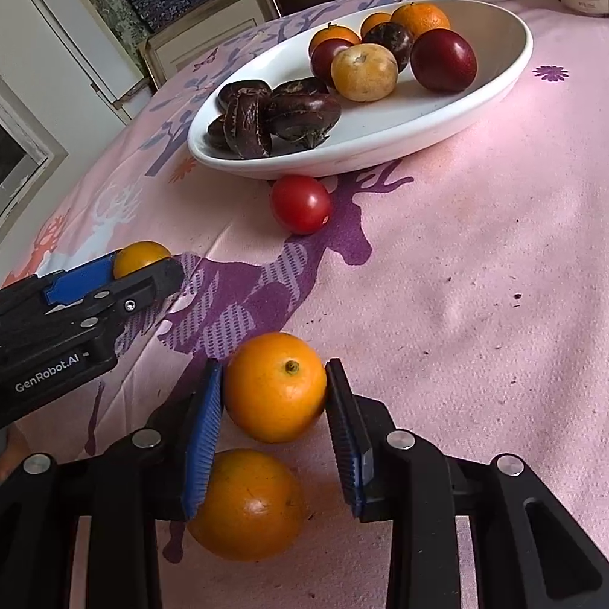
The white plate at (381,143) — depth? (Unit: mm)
145 millimeters

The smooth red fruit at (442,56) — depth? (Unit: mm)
168 millimeters

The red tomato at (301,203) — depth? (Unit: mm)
172 millimeters

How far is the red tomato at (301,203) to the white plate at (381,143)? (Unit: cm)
4.8 centimeters

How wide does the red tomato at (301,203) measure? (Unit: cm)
2.9 centimeters

